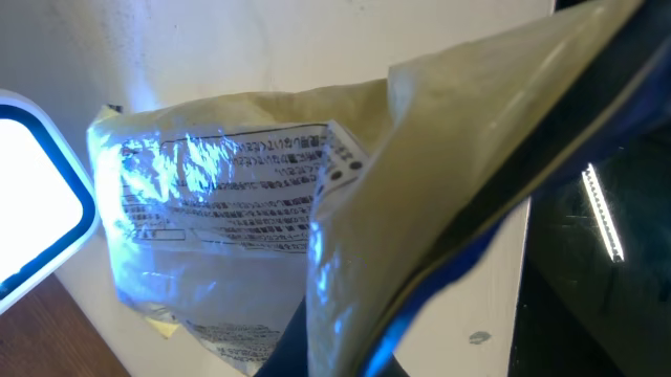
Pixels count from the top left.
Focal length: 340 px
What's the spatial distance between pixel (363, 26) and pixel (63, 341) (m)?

Approximately 0.319 m

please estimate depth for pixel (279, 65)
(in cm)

Approximately 20.1 cm

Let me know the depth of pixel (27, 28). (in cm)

Approximately 18.8 cm

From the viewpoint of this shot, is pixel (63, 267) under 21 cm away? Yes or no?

No

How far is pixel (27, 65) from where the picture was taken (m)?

Approximately 0.197 m

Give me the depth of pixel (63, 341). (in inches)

Approximately 10.4 in

